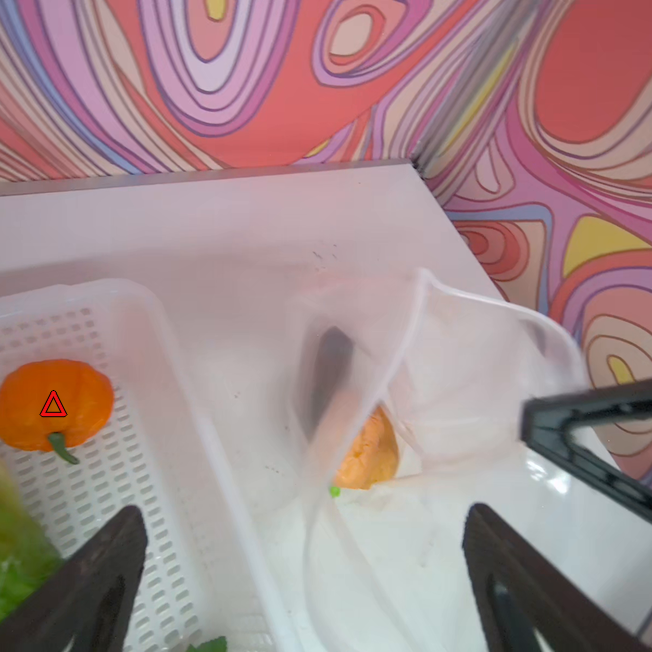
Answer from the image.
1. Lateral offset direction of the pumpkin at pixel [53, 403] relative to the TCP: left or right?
left
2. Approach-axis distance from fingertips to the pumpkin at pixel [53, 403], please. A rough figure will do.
around 158 mm
